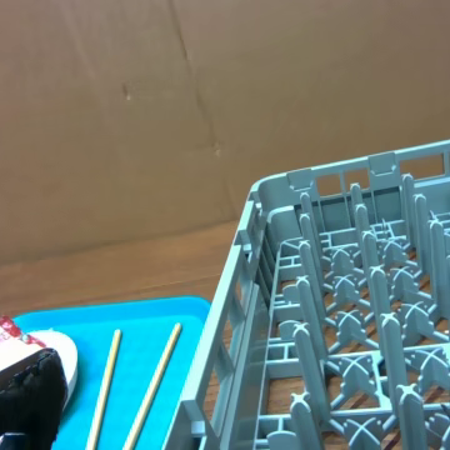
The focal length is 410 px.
move needed by the fingertips to reach the chopsticks at <156, 375>, gripper frame
A. left: 3.6in, down: 8.0in, forward: 7.9in
B. right: 3.6in, down: 8.0in, forward: 7.9in
C. right: 3.6in, up: 8.0in, forward: 7.9in
D. left: 3.6in, up: 8.0in, forward: 7.9in
-> A. left: 3.6in, down: 8.0in, forward: 7.9in
